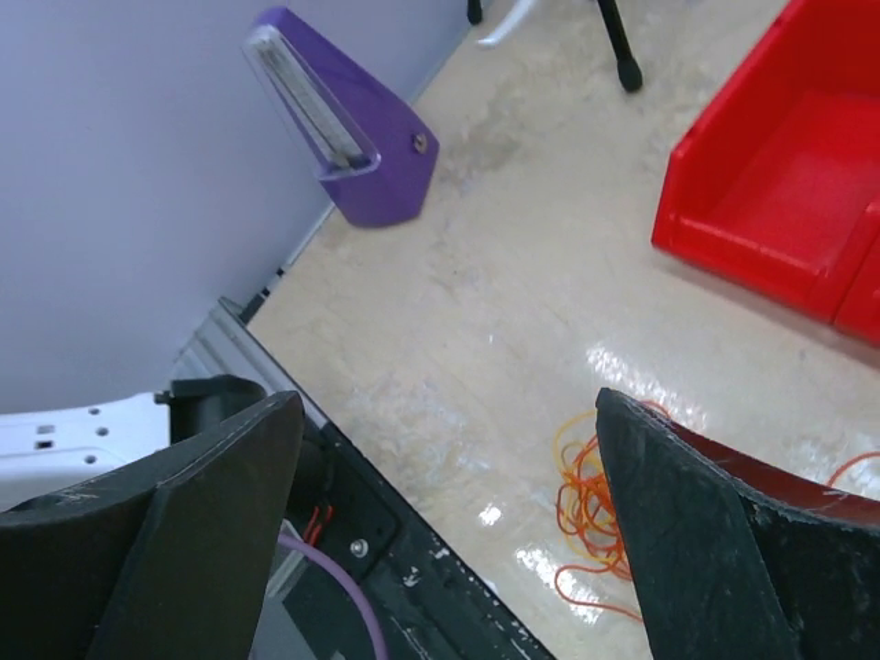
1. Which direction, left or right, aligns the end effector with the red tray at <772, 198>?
Right.
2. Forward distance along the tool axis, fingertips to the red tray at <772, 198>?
23.0 centimetres.
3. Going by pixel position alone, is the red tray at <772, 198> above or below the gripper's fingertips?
Above.
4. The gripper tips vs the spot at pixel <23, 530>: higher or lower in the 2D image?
Higher.
